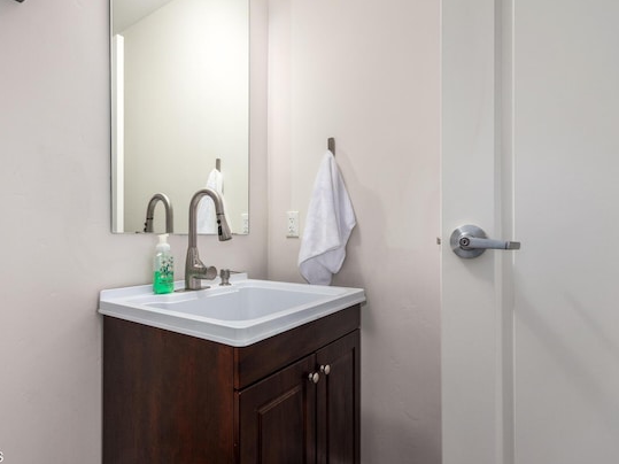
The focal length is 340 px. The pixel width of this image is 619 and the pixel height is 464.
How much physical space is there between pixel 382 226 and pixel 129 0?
46.2 inches

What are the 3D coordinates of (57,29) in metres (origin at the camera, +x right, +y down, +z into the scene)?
(-0.68, -0.55, 0.89)

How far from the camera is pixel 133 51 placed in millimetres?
1089

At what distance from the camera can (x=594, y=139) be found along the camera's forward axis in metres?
0.55

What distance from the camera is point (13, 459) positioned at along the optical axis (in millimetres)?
789

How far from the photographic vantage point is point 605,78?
548mm

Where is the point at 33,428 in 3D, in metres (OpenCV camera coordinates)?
(-0.70, 0.50, 0.83)

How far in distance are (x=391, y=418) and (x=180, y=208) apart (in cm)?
113

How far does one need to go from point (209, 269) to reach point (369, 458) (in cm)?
99

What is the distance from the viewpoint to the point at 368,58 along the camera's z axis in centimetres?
139

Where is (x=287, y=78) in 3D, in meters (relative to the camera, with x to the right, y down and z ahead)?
(-0.11, -0.72, 1.61)

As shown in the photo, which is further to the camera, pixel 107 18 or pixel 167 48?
pixel 167 48

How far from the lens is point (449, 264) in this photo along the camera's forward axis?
2.01 ft

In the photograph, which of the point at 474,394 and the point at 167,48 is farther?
the point at 167,48

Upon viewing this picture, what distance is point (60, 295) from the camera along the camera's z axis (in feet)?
2.89

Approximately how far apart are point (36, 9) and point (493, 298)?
1244 millimetres

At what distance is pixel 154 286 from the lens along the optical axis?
1.07 meters

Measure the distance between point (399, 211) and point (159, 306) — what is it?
0.90 m

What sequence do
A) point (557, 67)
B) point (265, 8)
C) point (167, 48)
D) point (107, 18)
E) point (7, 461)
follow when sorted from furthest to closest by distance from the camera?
point (265, 8) → point (167, 48) → point (107, 18) → point (7, 461) → point (557, 67)

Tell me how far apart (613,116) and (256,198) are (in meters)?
1.27

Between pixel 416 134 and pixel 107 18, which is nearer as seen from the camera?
pixel 107 18

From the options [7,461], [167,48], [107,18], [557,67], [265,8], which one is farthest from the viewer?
[265,8]

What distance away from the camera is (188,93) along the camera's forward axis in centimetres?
131
